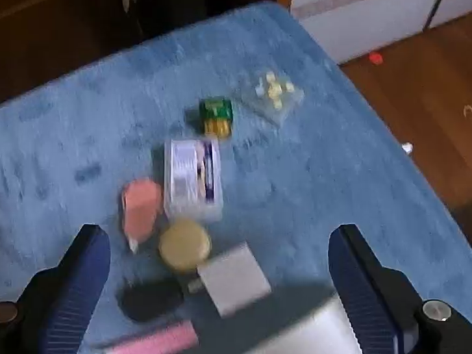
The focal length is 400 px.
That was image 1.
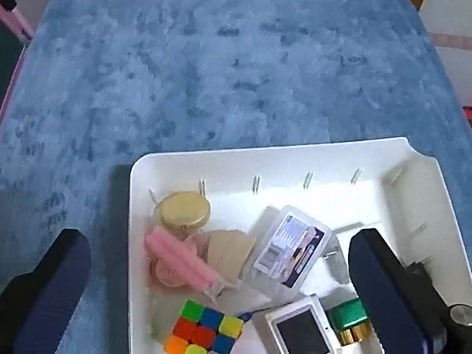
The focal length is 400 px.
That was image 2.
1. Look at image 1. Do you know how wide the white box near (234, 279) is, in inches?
Around 2.2 inches.
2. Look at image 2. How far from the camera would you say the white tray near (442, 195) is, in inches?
Around 13.9 inches.
